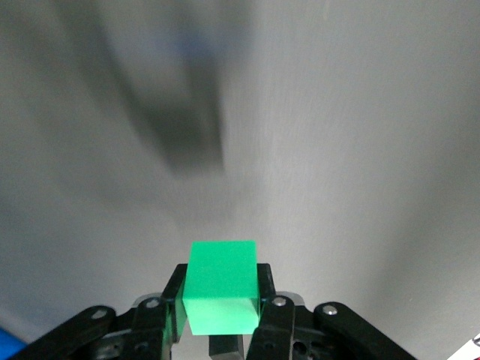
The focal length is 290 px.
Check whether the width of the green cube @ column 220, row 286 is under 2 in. yes
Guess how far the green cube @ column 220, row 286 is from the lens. 0.135 m
